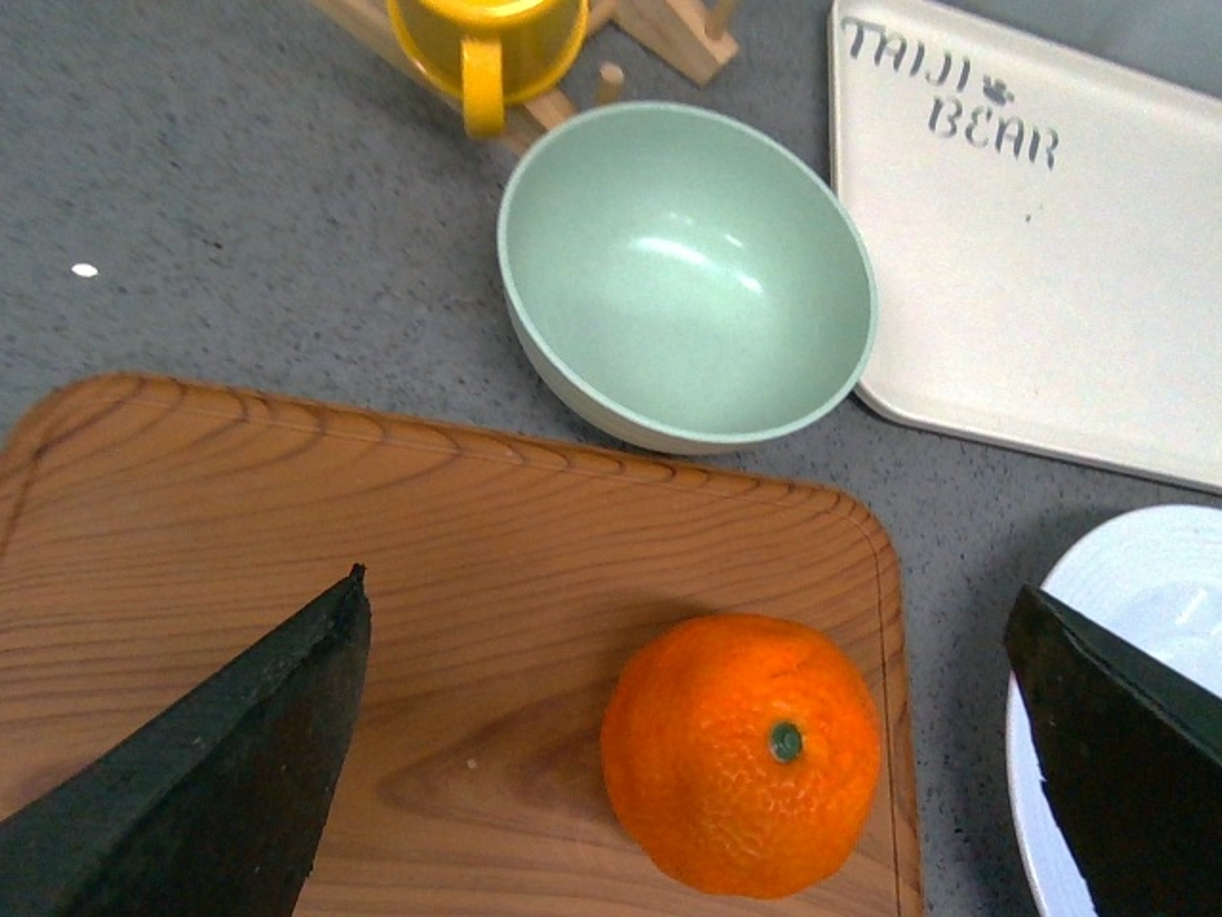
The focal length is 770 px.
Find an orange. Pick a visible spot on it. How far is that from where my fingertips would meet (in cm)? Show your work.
Where the fingertips would meet: pixel (687, 608), depth ≈ 10.2 cm
Orange: pixel (741, 753), depth ≈ 17.9 cm
Forward = object depth - fingertip depth = 17.9 - 10.2 = 7.7 cm
Right of the fingertips ≈ 2.1 cm
Down from the fingertips ≈ 4.8 cm
Straight-line distance = sqrt(forward^2 + right^2 + down^2) = sqrt(7.7^2 + 2.1^2 + 4.8^2) = 9.3 cm
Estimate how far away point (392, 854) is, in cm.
21.2
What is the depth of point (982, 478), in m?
0.331
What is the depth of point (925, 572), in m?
0.305
